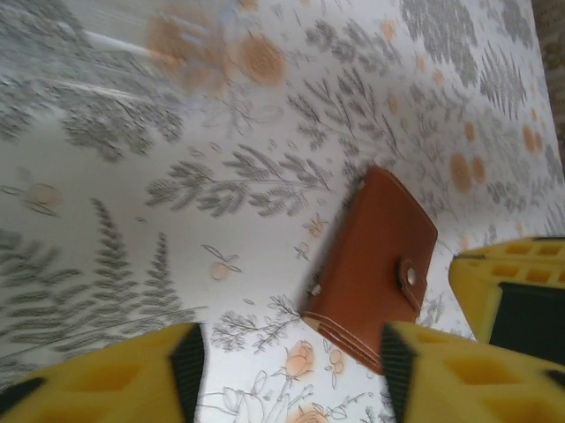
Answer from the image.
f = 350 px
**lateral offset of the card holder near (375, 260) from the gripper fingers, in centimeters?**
5.0 centimeters to the right

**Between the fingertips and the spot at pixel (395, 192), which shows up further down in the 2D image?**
the fingertips

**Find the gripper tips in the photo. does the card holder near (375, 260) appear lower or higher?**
higher

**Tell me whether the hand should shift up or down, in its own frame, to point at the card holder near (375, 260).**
down

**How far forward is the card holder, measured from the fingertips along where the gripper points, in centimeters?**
9.7 centimeters

